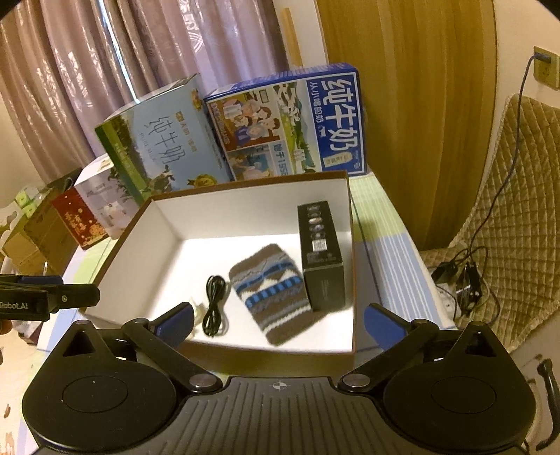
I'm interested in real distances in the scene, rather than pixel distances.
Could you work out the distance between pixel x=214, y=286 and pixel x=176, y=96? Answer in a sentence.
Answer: The estimated distance from pixel x=176, y=96 to pixel x=214, y=286 is 312 millimetres.
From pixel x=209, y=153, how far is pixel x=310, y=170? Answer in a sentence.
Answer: The straight-line distance between pixel x=209, y=153 and pixel x=310, y=170 is 203 millimetres.
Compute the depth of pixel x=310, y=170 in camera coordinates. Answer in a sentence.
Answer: Looking through the camera, pixel x=310, y=170 is about 513 millimetres away.
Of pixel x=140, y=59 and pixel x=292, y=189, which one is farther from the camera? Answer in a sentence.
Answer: Out of pixel x=292, y=189 and pixel x=140, y=59, the one further from the camera is pixel x=140, y=59.
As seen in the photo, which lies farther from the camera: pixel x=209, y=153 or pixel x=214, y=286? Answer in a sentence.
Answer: Measured from the camera, the farther of pixel x=209, y=153 and pixel x=214, y=286 is pixel x=209, y=153.
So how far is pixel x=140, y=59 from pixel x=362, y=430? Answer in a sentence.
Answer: The direct distance between pixel x=140, y=59 and pixel x=362, y=430 works out to 1460 millimetres.
